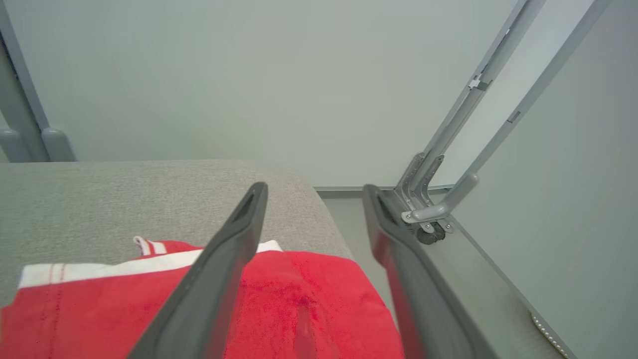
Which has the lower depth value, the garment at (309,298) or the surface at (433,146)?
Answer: The garment at (309,298)
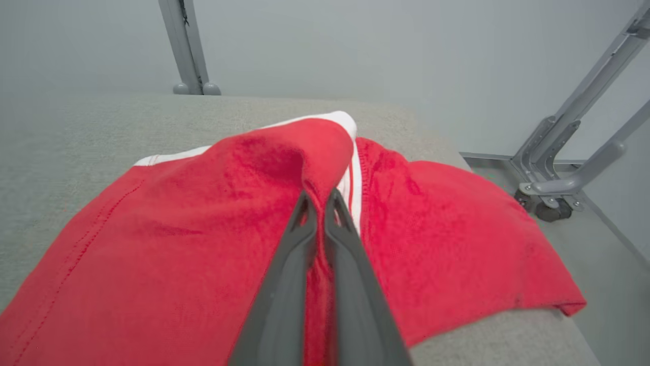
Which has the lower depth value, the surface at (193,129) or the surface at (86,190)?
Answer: The surface at (86,190)
